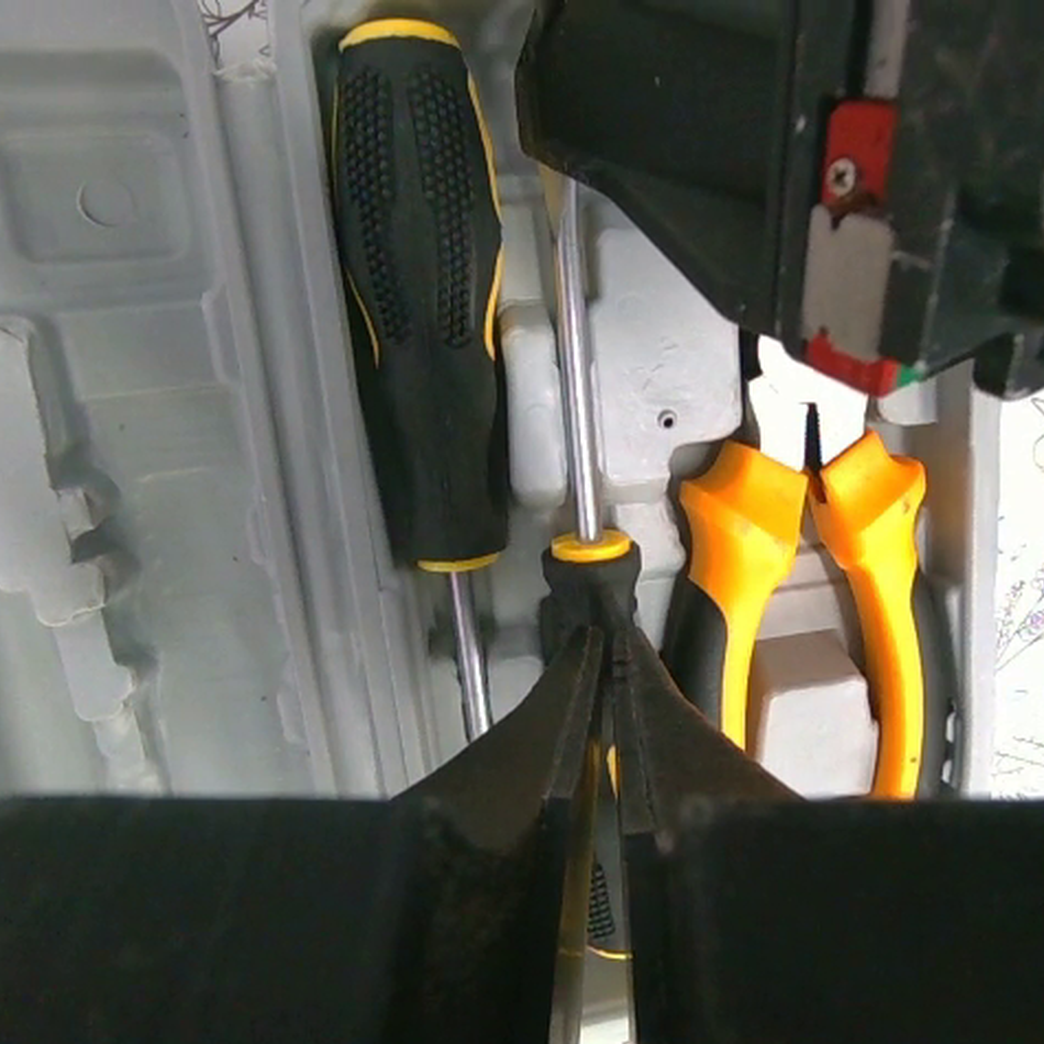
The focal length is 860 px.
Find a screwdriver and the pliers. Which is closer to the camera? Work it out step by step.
Screwdriver: pixel (412, 148), depth ≈ 12.4 cm
Pliers: pixel (743, 506), depth ≈ 15.0 cm
Comparison: 12.4 < 15.0
Closer to the camera: screwdriver
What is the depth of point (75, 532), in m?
0.14
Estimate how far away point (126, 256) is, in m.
0.14
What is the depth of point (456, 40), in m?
0.12
